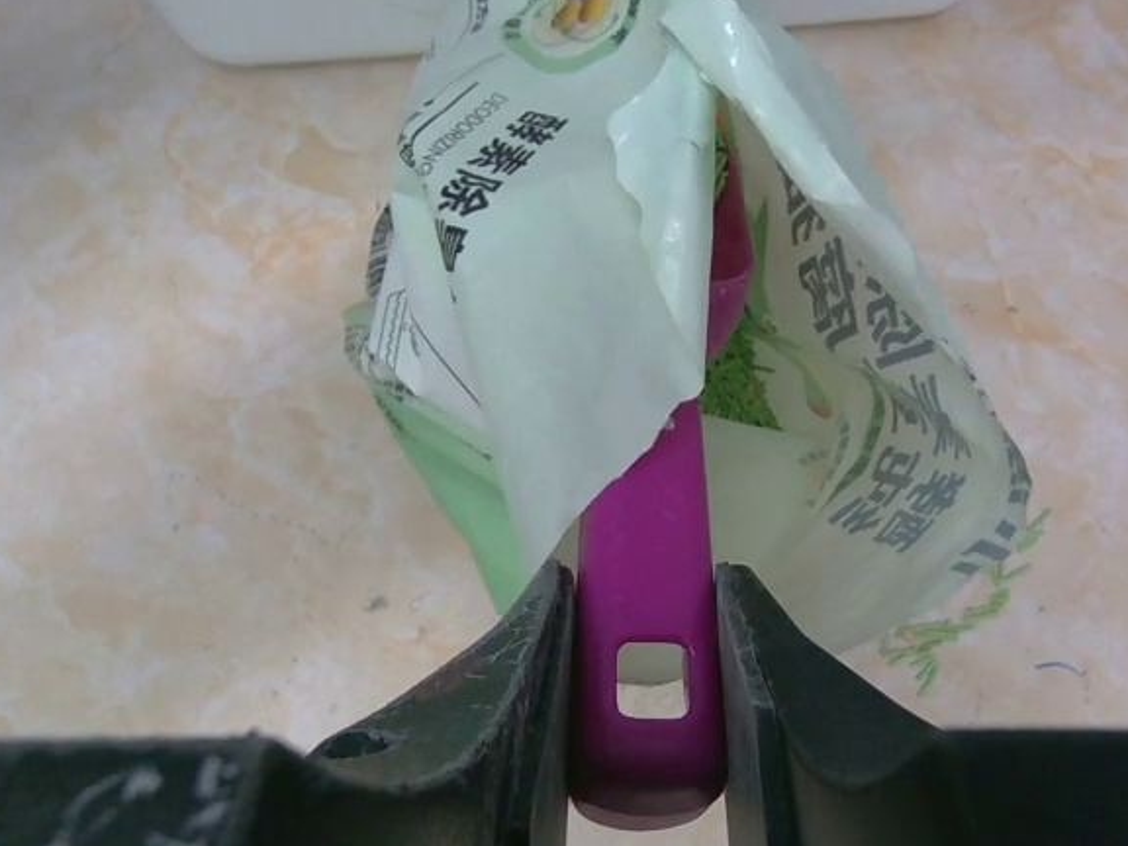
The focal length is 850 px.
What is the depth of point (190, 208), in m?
0.36
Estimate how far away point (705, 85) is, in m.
0.16
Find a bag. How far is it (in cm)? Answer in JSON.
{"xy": [527, 326], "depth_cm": 16.0}
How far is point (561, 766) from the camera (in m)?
0.11
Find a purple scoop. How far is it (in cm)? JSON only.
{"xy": [649, 762], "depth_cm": 11.4}
